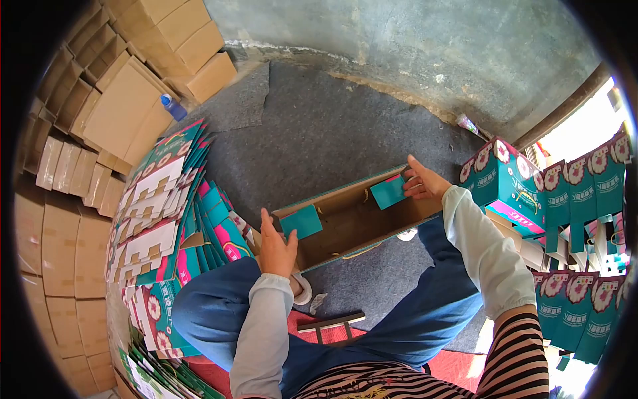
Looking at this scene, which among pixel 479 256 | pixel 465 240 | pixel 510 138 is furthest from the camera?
pixel 510 138

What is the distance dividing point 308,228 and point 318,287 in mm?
312

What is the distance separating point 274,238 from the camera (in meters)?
0.38

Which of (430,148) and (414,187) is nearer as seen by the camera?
(414,187)

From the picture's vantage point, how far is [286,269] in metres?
0.36

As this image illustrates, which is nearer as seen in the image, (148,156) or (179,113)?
(148,156)

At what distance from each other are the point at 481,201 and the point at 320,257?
0.59 meters

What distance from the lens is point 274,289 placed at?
33.6 centimetres

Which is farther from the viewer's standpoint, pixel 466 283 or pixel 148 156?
pixel 148 156

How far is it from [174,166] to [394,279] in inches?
34.78

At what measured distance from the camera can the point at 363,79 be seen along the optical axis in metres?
0.84

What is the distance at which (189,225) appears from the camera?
494 mm

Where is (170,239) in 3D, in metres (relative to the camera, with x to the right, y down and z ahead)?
(-0.430, 0.085, 0.439)

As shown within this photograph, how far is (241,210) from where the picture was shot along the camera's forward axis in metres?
0.74

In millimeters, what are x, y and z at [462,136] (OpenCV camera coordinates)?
(637, -339, 765)

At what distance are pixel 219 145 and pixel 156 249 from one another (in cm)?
54.5

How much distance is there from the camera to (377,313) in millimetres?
653

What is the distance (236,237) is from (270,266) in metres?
0.36

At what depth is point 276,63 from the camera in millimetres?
864

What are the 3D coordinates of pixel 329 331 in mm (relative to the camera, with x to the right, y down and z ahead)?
(9, 442, 641)

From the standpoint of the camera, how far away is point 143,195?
0.53 metres

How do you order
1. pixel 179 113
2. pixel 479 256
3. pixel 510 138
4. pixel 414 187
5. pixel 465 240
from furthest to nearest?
pixel 179 113, pixel 510 138, pixel 414 187, pixel 465 240, pixel 479 256

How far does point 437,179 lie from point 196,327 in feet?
1.71
